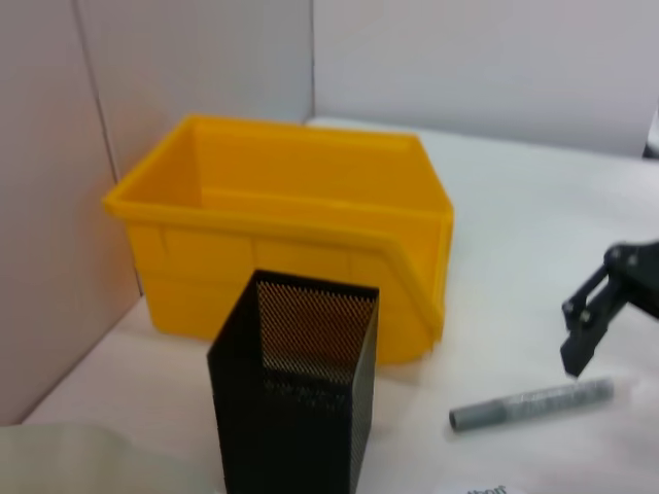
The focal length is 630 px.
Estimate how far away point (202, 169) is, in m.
0.516
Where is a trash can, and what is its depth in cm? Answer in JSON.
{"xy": [299, 211], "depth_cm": 52.2}
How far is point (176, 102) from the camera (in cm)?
50.9
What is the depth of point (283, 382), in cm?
29.5
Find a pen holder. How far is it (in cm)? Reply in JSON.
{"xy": [297, 386], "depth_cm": 29.5}
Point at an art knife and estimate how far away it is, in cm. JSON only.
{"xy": [530, 403], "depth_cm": 40.6}
